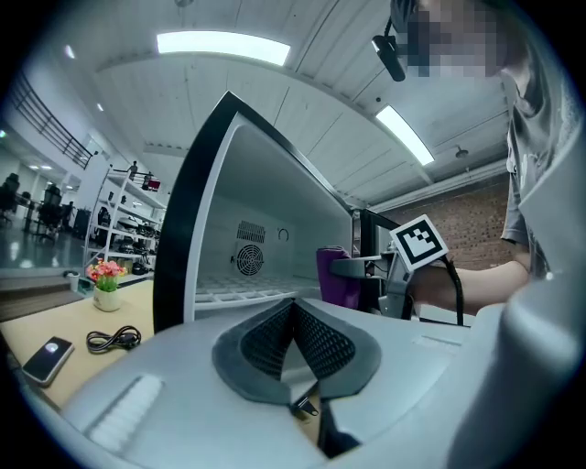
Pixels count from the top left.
Please compute the straight-line distance between pixel (219, 212) and pixel (276, 123). Report lengths in inches. A rough figure will do. -> 79
Does the camera see pixel (321, 203) from a shorter distance than pixel (407, 245)? Answer yes or no. -> no
Pixel (371, 154) to pixel (407, 245), how far in inches? A rough figure will do. -> 98
Distance of pixel (271, 139) from the lens in inches? A rough figure will do. -> 6
What distance separates pixel (371, 154) from the camera in inches? A rough figure will do. -> 76
I want to know how far pixel (353, 187) is from the camera. Report lengths in inches. A rough figure will do. -> 119
dist pixel (353, 187) to pixel (271, 139) in inches? A rough figure will do. -> 133
